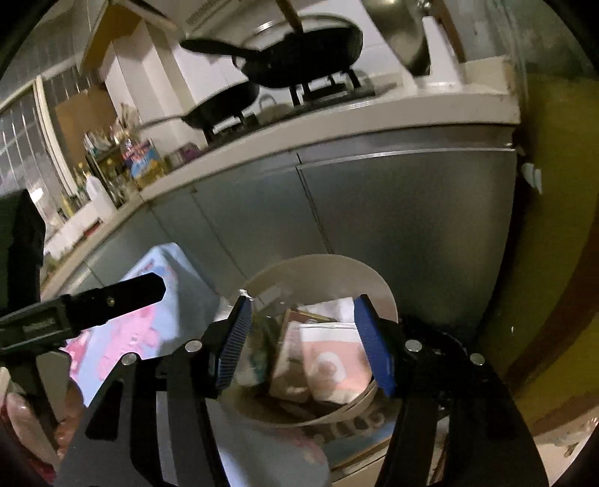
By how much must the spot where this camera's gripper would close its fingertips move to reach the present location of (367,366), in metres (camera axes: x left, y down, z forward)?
(-0.062, 0.080, 0.063)

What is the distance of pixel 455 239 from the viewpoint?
0.33 metres

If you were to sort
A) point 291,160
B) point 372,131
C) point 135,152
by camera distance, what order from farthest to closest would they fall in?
point 135,152 > point 291,160 > point 372,131

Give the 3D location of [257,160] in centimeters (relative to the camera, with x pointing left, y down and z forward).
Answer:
(8.6, -16.6, 42.8)

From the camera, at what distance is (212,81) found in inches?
34.80

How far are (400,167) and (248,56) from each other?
35.4cm

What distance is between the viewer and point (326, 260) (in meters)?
0.29

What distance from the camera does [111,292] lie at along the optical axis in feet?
0.31

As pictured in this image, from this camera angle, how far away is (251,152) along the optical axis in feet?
1.34

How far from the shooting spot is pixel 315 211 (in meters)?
0.45

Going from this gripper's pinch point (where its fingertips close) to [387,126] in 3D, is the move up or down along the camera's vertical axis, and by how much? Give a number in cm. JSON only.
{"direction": "up", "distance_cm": 19.7}

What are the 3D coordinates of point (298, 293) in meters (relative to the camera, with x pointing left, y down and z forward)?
(0.003, 0.071, 0.327)

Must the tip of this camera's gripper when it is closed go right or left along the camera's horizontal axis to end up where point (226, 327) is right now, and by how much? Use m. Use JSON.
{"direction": "left", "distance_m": 0.033}

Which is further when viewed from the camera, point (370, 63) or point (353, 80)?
point (370, 63)

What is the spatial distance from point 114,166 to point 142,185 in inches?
11.82

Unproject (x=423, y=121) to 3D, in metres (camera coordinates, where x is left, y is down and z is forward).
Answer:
(-0.158, -0.159, 0.237)

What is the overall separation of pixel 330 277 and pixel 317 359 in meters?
0.12

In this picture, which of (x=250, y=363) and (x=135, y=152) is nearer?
(x=250, y=363)

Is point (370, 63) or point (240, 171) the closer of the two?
point (240, 171)

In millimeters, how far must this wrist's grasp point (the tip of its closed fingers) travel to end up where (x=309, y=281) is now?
188

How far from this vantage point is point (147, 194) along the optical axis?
0.74 meters

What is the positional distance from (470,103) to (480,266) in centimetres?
29.3

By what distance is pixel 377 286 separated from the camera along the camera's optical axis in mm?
236

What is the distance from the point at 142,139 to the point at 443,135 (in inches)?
51.17

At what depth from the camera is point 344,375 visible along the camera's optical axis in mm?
196

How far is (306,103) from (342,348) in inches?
20.40

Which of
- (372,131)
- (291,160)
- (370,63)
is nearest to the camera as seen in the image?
(372,131)
